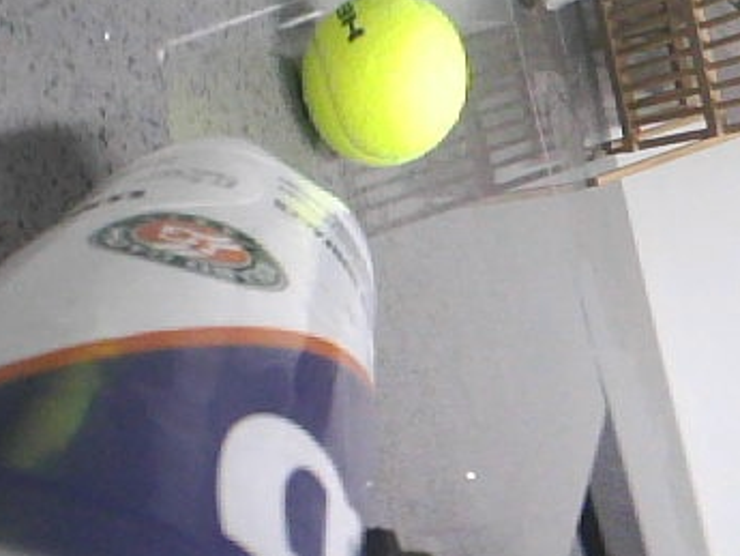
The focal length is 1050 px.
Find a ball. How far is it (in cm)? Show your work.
Pixel: (387, 74)
Opposite edges: (303, 77), (468, 77)
Span in pixels = 468 - 303 = 165 px
Physical span ≈ 6.5 cm
Depth = focal length × physical span / span in pixels = 1050 × 6.5 / 165 = 41.4 cm
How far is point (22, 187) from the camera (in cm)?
24.5
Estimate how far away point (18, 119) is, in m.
0.248
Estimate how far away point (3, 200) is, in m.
0.238
